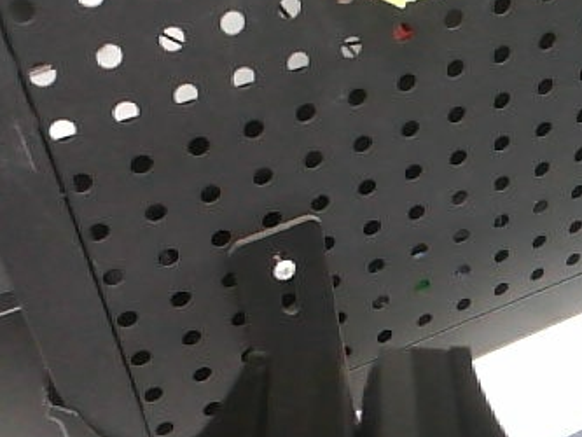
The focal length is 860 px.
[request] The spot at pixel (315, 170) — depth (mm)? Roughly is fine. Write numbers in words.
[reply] two hundred fifty-three millimetres
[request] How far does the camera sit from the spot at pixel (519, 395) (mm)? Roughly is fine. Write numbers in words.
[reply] three hundred seventeen millimetres
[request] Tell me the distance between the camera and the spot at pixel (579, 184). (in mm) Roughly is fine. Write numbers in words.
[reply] two hundred ninety-five millimetres
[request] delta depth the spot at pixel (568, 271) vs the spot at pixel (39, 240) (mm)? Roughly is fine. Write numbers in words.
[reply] eighty-four millimetres
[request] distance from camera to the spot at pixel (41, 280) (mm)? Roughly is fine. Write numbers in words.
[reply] two hundred forty-one millimetres
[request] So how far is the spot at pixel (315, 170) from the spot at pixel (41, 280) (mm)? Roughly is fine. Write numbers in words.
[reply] eighty-one millimetres
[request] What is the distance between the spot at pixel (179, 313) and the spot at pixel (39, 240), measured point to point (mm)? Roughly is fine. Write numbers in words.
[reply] forty-nine millimetres
